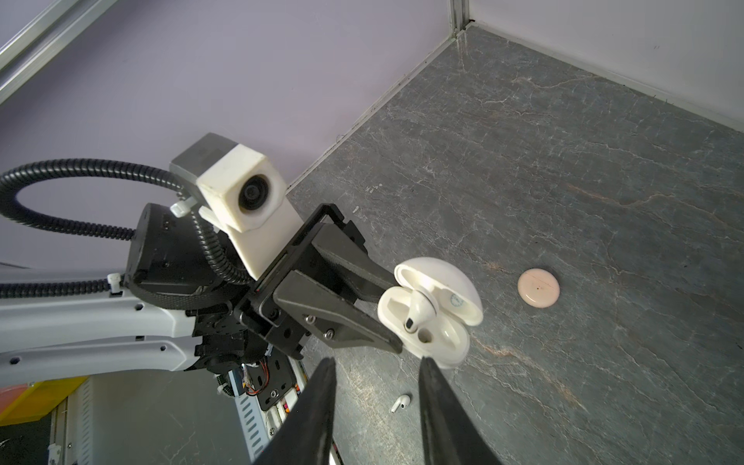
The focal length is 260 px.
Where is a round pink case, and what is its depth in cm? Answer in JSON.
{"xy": [538, 287], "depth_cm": 35.1}
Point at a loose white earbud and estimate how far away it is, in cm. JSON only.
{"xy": [401, 402], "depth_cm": 36.6}
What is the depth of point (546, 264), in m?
0.38
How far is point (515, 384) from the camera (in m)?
0.34
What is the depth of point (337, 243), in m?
0.17
